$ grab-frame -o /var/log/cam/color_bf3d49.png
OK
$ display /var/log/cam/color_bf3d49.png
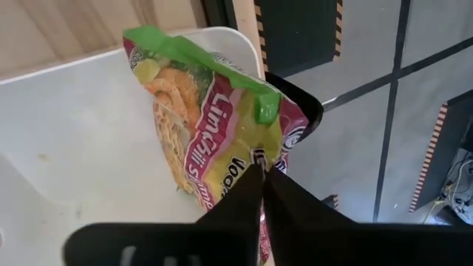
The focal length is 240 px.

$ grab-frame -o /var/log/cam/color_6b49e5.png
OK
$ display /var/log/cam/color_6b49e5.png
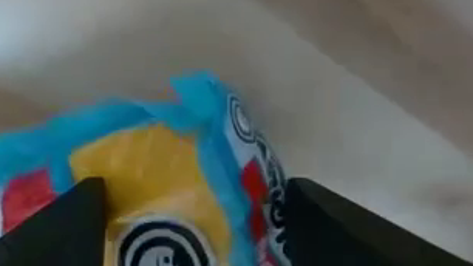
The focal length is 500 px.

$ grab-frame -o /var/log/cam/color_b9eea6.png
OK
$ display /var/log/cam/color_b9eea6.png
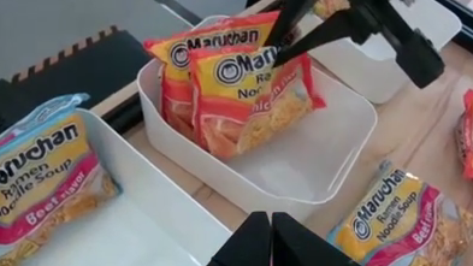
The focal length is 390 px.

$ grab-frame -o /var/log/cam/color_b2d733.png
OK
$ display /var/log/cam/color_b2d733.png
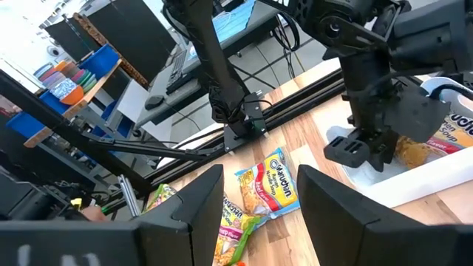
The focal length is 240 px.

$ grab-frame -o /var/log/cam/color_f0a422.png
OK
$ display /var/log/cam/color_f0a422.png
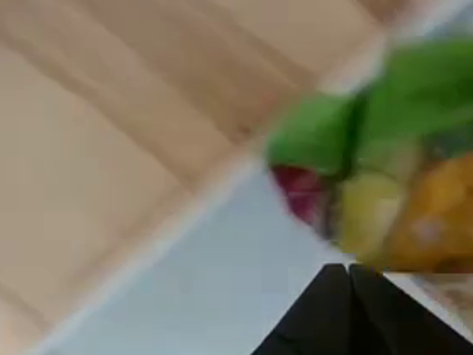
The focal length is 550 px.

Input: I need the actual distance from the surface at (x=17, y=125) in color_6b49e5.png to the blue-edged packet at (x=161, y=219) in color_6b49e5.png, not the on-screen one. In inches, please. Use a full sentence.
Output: A string stretched from the surface at (x=17, y=125) in color_6b49e5.png to the blue-edged packet at (x=161, y=219) in color_6b49e5.png would measure 1.8 in.
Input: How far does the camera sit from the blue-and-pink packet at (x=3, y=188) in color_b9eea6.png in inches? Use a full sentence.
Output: The depth of the blue-and-pink packet at (x=3, y=188) in color_b9eea6.png is 9.7 in.
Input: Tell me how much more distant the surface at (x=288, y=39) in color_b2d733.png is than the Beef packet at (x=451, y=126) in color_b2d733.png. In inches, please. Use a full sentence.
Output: The depth offset of the surface at (x=288, y=39) in color_b2d733.png relative to the Beef packet at (x=451, y=126) in color_b2d733.png is 46.6 in.
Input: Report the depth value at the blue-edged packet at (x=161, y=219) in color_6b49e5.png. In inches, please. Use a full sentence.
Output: The blue-edged packet at (x=161, y=219) in color_6b49e5.png sits 3.8 in from the camera.
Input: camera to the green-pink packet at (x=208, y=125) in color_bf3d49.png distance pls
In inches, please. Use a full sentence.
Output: The camera is separated from the green-pink packet at (x=208, y=125) in color_bf3d49.png by 4.5 in.
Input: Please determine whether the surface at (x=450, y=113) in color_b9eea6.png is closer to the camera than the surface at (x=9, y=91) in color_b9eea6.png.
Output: yes
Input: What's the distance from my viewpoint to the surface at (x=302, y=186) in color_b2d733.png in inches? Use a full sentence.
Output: Along the camera's viewing axis, the surface at (x=302, y=186) in color_b2d733.png is 3.9 in out.
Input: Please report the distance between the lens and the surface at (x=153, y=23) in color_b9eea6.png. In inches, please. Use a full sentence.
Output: Along the camera's viewing axis, the surface at (x=153, y=23) in color_b9eea6.png is 66.4 in out.
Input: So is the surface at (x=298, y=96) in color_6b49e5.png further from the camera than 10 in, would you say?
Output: no
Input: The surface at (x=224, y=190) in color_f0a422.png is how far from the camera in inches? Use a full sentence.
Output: The surface at (x=224, y=190) in color_f0a422.png lies at roughly 5.6 in from the camera.
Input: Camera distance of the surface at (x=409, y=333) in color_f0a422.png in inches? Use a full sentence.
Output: The camera sees the surface at (x=409, y=333) in color_f0a422.png at a depth of 2.8 in.
